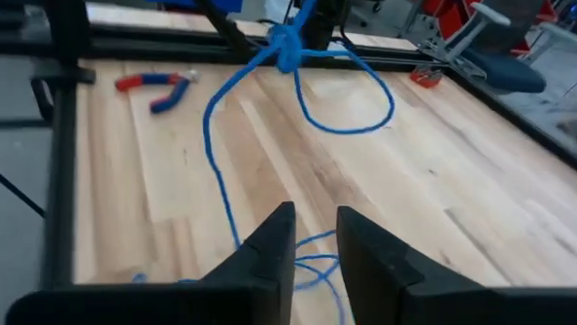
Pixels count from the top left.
Looking at this photo, what's the depth of pixel x=487, y=62?
(a) 182cm (b) 313cm
Answer: (a) 182cm
Looking at this photo, what's the depth of pixel x=33, y=58?
(a) 71cm (b) 36cm (c) 140cm (d) 19cm
Answer: (b) 36cm
From this vantage point, how far off is pixel x=346, y=74?
(a) 57cm (b) 33cm
Answer: (a) 57cm
Tell me how far into the scene pixel x=512, y=283 sits, measured from the camera.
(a) 132cm (b) 31cm (c) 64cm
Answer: (b) 31cm
Say which is nearer to the lens: pixel x=288, y=116 or pixel x=564, y=132.
(a) pixel x=564, y=132 (b) pixel x=288, y=116
Answer: (b) pixel x=288, y=116
is pixel x=200, y=8 closer than 54cm to the camera
(a) No (b) Yes
Answer: (b) Yes
